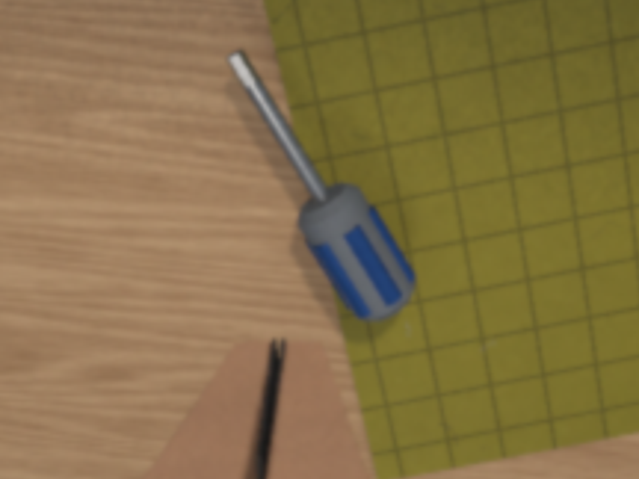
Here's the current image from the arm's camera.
Prompt: camera to the spot at (x=329, y=232) distance pls
Tell me briefly.
Response: Relative to the camera, the spot at (x=329, y=232) sits at a depth of 259 mm.

Prompt: camera to the screwdriver at pixel (x=338, y=220) distance pls
Tell me briefly.
Response: Relative to the camera, the screwdriver at pixel (x=338, y=220) sits at a depth of 258 mm.

Prompt: camera to the spot at (x=454, y=341) distance pls
Tell me briefly.
Response: Relative to the camera, the spot at (x=454, y=341) sits at a depth of 299 mm.

Prompt: camera to the spot at (x=107, y=113) distance pls
Tell me briefly.
Response: Relative to the camera, the spot at (x=107, y=113) sits at a depth of 272 mm.

Prompt: camera to the spot at (x=412, y=75) distance pls
Tell me briefly.
Response: Relative to the camera, the spot at (x=412, y=75) sits at a depth of 263 mm.

